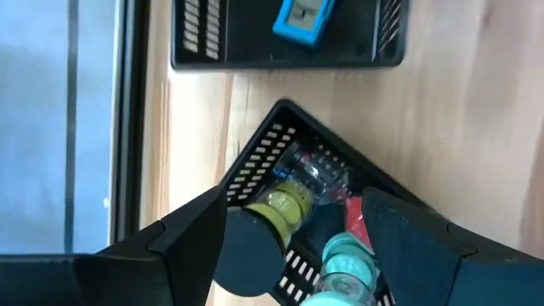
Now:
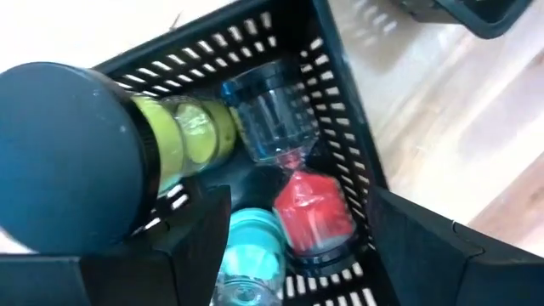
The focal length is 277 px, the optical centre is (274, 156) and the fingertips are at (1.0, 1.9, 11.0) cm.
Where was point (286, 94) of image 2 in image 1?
[312, 158]
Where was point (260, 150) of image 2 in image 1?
[314, 196]
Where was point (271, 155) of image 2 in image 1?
[322, 196]
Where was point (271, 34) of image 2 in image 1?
[288, 128]
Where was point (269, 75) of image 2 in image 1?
[294, 151]
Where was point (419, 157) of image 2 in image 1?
[443, 143]
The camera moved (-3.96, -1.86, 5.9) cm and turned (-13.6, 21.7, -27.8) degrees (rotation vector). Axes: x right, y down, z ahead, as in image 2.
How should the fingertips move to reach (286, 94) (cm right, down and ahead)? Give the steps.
Match in image 1: (312, 158)
Lens distortion: small
Without the rotation = (312, 158) rotated by (13.6, -21.7, 27.8) degrees = (220, 85)
Shift in x = 220 − 286 = -66 px
Pixels from centre = 220 − 274 = -54 px
Depth = (focal length × move right − pixels from centre × move ahead) / shift = (277 × (-3.96) − (-54) × 5.9) / (-66) = (-1096.92 − (-318.6)) / (-66) = -778.32 / (-66) = 11.8 cm
Right of the camera = (x − centre x) × depth / focal length = (286 − 274) × 11.8 / 277 = 0.5 cm
Down from the camera = (y − centre y) × depth / focal length = (94 − 156) × 11.8 / 277 = -2.6 cm
From the fingertips = (right, down, depth) − fingertips = (0.5, -2.6, 11.8) − (1.0, 1.9, 11.0) = (-0.5, -4.5, 0.8) cm
Would the fingertips close on that exact spot? no
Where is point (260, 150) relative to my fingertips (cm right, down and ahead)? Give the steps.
Match in image 1: (314, 196)
Lens distortion: small
Without the rotation = (314, 196) rotated by (13.6, -21.7, 27.8) degrees = (204, 120)
Shift in x = 204 − 260 = -56 px
Pixels from centre = 204 − 274 = -70 px
Depth = (focal length × move right − pixels from centre × move ahead) / shift = (277 × (-3.96) − (-70) × 5.9) / (-56) = (-1096.92 − (-413)) / (-56) = -683.92 / (-56) = 12.2 cm
Right of the camera = (x − centre x) × depth / focal length = (260 − 274) × 12.2 / 277 = -0.6 cm
Down from the camera = (y − centre y) × depth / focal length = (150 − 156) × 12.2 / 277 = -0.3 cm
From the fingertips = (right, down, depth) − fingertips = (-0.6, -0.3, 12.2) − (1.0, 1.9, 11.0) = (-1.6, -2.2, 1.2) cm
Would the fingertips close on that exact spot? no
